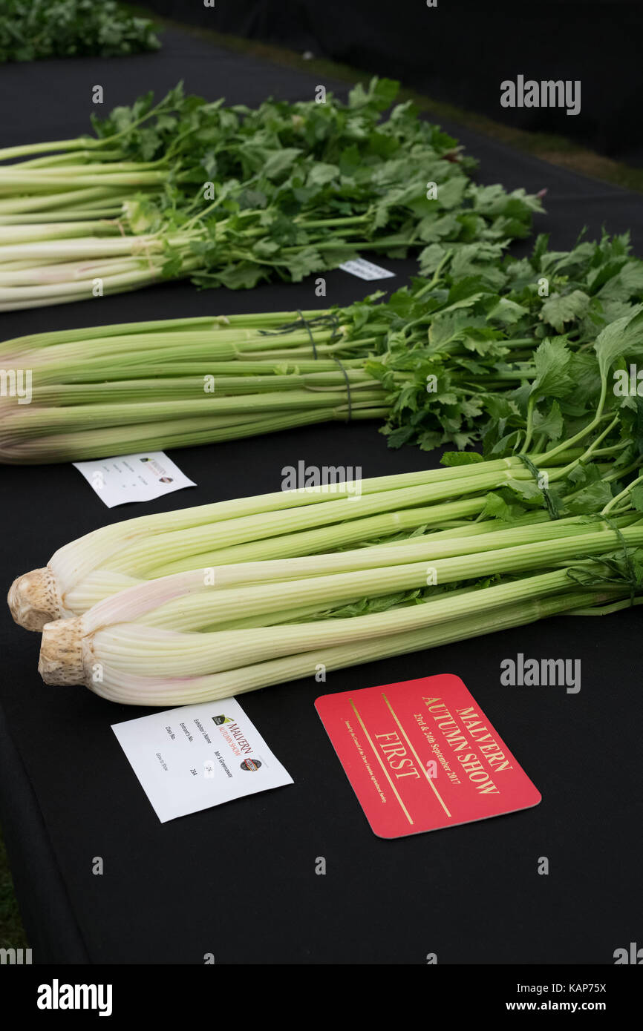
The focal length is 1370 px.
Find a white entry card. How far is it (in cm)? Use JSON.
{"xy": [198, 758], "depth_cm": 93.1}
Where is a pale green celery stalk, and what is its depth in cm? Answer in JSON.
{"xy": [386, 552], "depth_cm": 102.2}
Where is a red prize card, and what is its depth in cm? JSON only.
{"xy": [422, 756], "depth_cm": 94.6}
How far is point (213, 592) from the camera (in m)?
0.984
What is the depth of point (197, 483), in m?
1.239
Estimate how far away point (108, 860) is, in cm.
87.3
